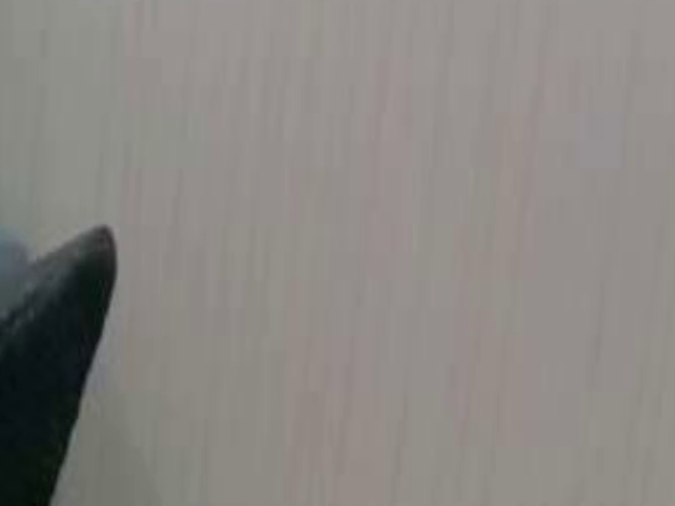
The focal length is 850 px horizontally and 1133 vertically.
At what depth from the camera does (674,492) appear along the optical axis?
822 mm

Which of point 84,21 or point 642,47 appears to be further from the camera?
point 84,21

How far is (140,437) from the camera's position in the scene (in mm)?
1026

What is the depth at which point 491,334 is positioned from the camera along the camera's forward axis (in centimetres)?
86.8

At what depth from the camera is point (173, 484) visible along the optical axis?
101.7cm

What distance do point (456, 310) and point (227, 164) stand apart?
281mm

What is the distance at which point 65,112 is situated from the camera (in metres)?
1.014

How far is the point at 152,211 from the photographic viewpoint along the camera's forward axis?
98.9 cm

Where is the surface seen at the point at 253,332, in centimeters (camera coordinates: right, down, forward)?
(-9.2, 6.7, 96.2)

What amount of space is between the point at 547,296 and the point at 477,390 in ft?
0.346

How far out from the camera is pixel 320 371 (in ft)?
3.077

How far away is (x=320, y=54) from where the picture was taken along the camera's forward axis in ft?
2.952

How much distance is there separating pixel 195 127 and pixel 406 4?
261 millimetres

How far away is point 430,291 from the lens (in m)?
0.886

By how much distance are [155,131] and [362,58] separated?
0.252 meters

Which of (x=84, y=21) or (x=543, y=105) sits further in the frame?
(x=84, y=21)

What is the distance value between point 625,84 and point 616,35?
0.119ft

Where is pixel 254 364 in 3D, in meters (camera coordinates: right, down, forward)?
(-0.090, 0.094, 0.965)

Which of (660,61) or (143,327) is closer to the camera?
(660,61)

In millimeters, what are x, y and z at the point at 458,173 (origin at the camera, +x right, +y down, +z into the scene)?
(125, -61, 862)

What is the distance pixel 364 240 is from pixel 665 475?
1.167 feet
